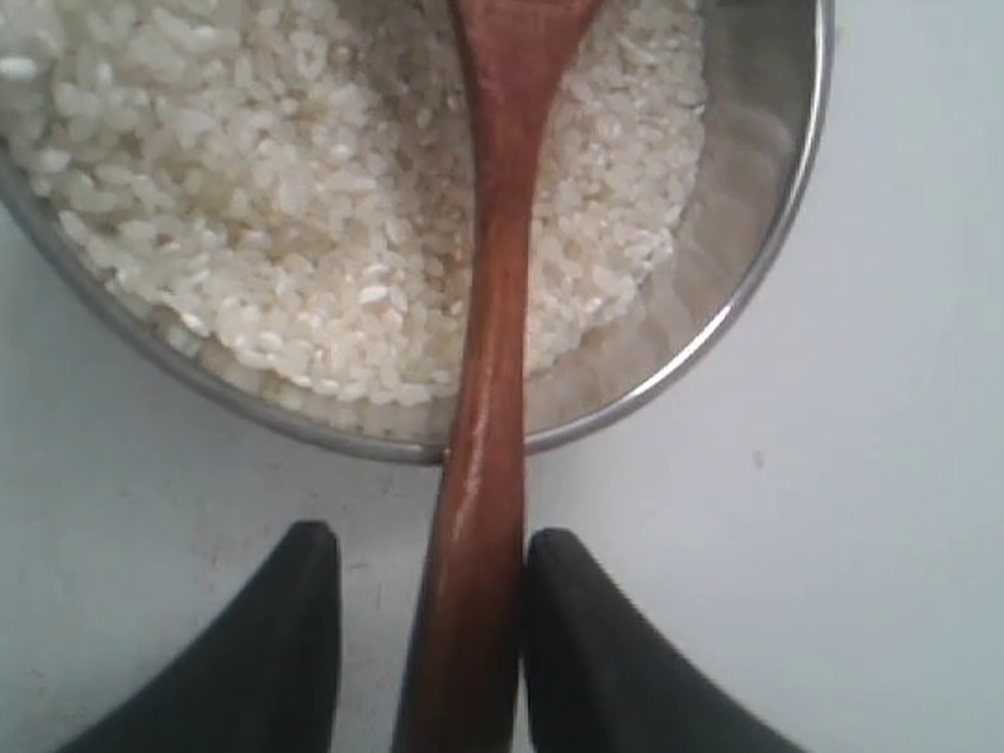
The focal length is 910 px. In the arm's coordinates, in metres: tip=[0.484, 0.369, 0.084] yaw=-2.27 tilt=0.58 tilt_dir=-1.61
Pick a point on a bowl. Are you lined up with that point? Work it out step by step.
Bowl: pixel (768, 21)
Going straight down, the gripper lands at: (442, 622)
Gap right in the picture ~ 0.066 m
Gap up in the picture ~ 0.094 m
Picture right, in the arm's axes = (cos(yaw), sin(yaw)) = (cos(-2.27), sin(-2.27)) = (-0.644, -0.765)
Picture up, in the arm's axes = (-sin(yaw), cos(yaw)) = (0.765, -0.644)
Move = gap right * picture right + gap up * picture up = 0.066 * (-0.644, -0.765) + 0.094 * (0.765, -0.644) = (0.029, -0.111) m
Target = tip + move = (0.484, 0.369) + (0.029, -0.111) = (0.513, 0.258) m
Distance to move = sqrt(0.029**2 + (-0.111)**2) = 0.115 m
Lined up (within 0.02 m)? 0.115 >= 0.02, so no
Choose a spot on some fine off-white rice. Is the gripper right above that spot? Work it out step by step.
Fine off-white rice: pixel (313, 80)
Going straight down, the gripper lands at: (442, 622)
Gap right in the picture ~ -0.010 m
Gap up in the picture ~ 0.075 m
Picture right, in the arm's axes = (cos(yaw), sin(yaw)) = (cos(-2.27), sin(-2.27)) = (-0.644, -0.765)
Picture up, in the arm's axes = (-sin(yaw), cos(yaw)) = (0.765, -0.644)
Move = gap right * picture right + gap up * picture up = -0.010 * (-0.644, -0.765) + 0.075 * (0.765, -0.644) = (0.064, -0.041) m
Target = tip + move = (0.484, 0.369) + (0.064, -0.041) = (0.548, 0.328) m
Distance to move = sqrt(0.064**2 + (-0.041)**2) = 0.076 m
Lined up (within 0.02 m)? 0.076 >= 0.02, so no
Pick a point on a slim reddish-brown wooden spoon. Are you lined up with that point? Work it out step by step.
Slim reddish-brown wooden spoon: pixel (519, 21)
Going straight down, the gripper lands at: (442, 622)
Gap right in the picture ~ 0.005 m
Gap up in the picture ~ 0.078 m
Picture right, in the arm's axes = (cos(yaw), sin(yaw)) = (cos(-2.27), sin(-2.27)) = (-0.644, -0.765)
Picture up, in the arm's axes = (-sin(yaw), cos(yaw)) = (0.765, -0.644)
Move = gap right * picture right + gap up * picture up = 0.005 * (-0.644, -0.765) + 0.078 * (0.765, -0.644) = (0.056, -0.054) m
Target = tip + move = (0.484, 0.369) + (0.056, -0.054) = (0.540, 0.315) m
Distance to move = sqrt(0.056**2 + (-0.054)**2) = 0.078 m
Lined up (within 0.02 m)? 0.078 >= 0.02, so no
